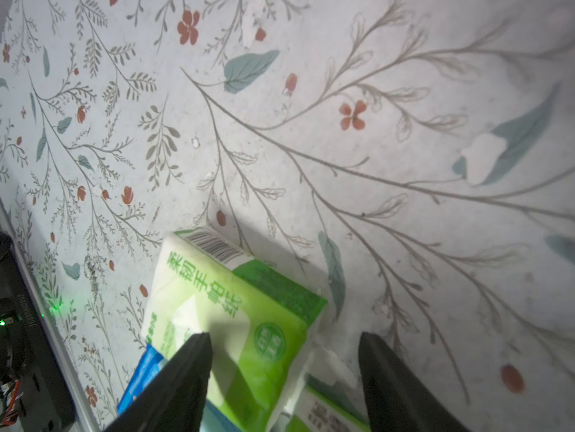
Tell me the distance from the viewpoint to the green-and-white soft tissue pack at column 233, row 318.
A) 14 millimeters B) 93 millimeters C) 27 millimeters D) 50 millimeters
B)
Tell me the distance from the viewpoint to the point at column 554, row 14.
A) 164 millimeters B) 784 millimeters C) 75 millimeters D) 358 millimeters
C)
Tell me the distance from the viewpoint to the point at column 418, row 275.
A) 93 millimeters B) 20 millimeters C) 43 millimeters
A)
